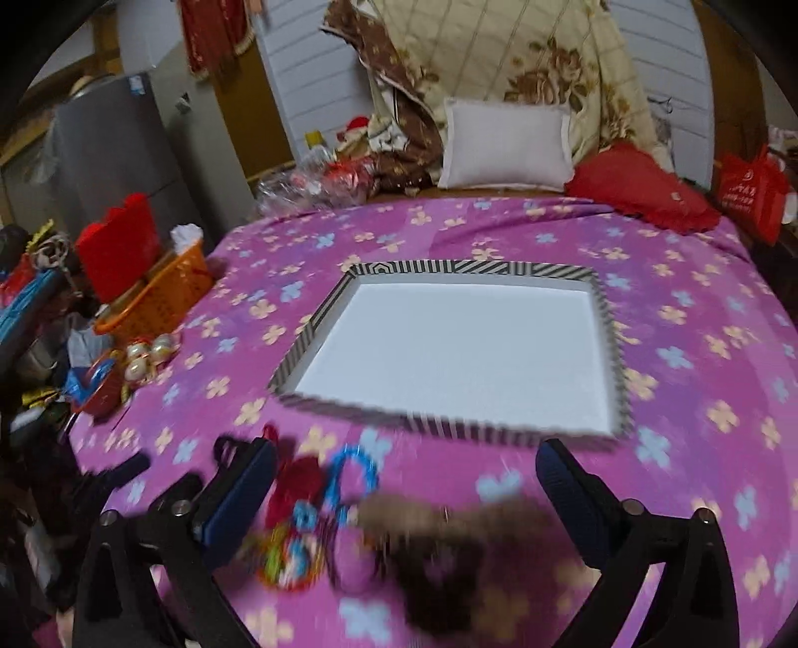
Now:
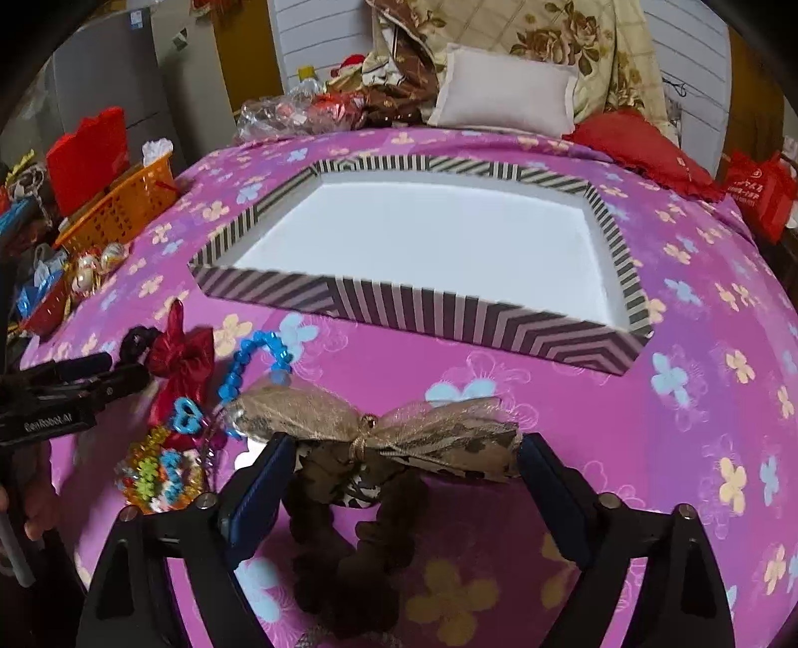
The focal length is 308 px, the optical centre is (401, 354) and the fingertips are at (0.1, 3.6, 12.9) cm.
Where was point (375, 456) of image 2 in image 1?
[450, 535]
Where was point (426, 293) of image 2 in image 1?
[473, 426]
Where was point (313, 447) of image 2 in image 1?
[412, 534]
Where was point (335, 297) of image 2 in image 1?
[405, 424]
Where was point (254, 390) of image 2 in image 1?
[357, 495]
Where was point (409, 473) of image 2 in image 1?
[471, 540]
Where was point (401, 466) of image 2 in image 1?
[466, 537]
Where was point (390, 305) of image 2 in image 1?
[447, 430]
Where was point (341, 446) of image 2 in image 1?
[429, 532]
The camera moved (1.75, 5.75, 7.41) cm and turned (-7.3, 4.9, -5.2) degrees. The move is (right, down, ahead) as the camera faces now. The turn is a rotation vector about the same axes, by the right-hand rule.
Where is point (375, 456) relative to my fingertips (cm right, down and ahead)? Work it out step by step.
Match in image 1: (450, 535)
Lens distortion: too large to triangulate
Depth by eye ~ 11.4 cm
Right of the camera ~ -1.0 cm
Down from the camera ~ 4.0 cm
From the fingertips = (right, down, depth) - fingertips = (-1.0, 4.0, 11.4) - (0.1, 3.6, 12.9) = (-1.1, 0.4, -1.5) cm
Between the fingers? yes
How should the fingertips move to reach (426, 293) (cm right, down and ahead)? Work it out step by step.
Match in image 1: (473, 426)
Lens distortion: small
Without the rotation = (473, 426) rotated by (7.3, -4.9, 5.2) degrees = (440, 390)
Parallax in y = 390 - 293 = 97 px
Pixels from centre = 390 - 354 = 36 px
Depth = (focal length * move down - pixels from centre * move ahead) / parallax = (308 * 5.75 - 36 * 7.41) / 97 = (1771 - 266.76) / 97 = 1504.24 / 97 = 15.5 cm
Right of the camera = (x - centre x) * depth / focal length = (426 - 401) * 15.5 / 308 = 1.3 cm
Down from the camera = (y - centre y) * depth / focal length = (293 - 354) * 15.5 / 308 = -3.1 cm
From the fingertips = (right, down, depth) - fingertips = (1.3, -3.1, 15.5) - (0.1, 3.6, 12.9) = (1.2, -6.7, 2.6) cm
Between the fingers? no
